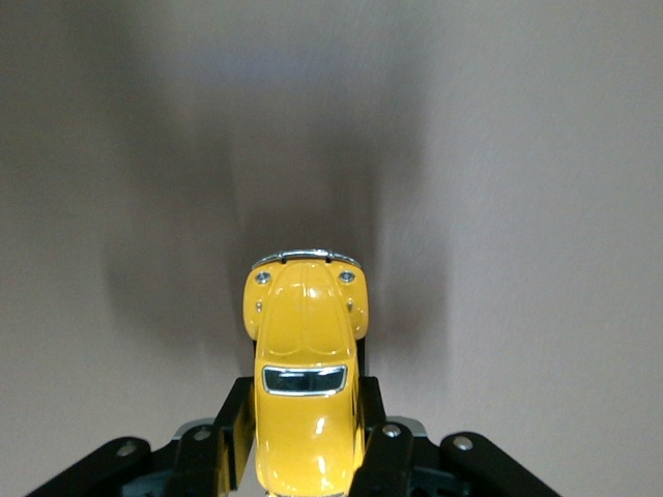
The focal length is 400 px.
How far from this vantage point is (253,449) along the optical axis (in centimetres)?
16.5

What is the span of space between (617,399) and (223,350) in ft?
0.54

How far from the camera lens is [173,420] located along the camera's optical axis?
0.17 metres

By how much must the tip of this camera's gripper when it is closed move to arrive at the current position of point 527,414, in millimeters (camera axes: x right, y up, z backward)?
(92, -10, -4)

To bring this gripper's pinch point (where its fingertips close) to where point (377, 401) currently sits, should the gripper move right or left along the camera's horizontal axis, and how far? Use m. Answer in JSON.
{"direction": "right", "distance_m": 0.026}

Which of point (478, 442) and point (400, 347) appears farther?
point (400, 347)

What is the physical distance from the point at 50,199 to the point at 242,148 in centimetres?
7.8

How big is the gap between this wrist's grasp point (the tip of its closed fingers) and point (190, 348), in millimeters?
52

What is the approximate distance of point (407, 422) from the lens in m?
0.13

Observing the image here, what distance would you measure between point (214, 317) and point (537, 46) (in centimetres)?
15.7

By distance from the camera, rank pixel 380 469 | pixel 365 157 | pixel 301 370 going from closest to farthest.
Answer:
pixel 380 469 < pixel 301 370 < pixel 365 157

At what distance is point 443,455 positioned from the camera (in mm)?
107

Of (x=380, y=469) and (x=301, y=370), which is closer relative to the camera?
(x=380, y=469)

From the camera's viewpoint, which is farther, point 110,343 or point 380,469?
point 110,343

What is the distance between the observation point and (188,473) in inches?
3.61

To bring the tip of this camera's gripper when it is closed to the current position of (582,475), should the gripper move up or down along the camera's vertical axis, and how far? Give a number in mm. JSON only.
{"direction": "down", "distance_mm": 38}

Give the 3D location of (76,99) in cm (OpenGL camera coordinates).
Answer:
(-9.5, 5.5, -14.6)

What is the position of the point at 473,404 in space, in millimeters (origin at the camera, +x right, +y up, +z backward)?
(59, -65, -167)

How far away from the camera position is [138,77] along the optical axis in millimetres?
145

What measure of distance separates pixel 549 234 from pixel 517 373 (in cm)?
5.8

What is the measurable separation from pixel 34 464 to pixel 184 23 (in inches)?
7.66

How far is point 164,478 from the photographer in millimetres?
104

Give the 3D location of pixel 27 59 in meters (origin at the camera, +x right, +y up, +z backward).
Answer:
(-0.111, 0.069, -0.144)

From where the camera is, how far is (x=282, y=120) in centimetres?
14.7

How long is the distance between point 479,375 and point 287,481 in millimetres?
86

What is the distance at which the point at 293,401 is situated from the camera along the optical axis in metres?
0.12

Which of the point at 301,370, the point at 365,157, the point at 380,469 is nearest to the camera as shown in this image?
the point at 380,469
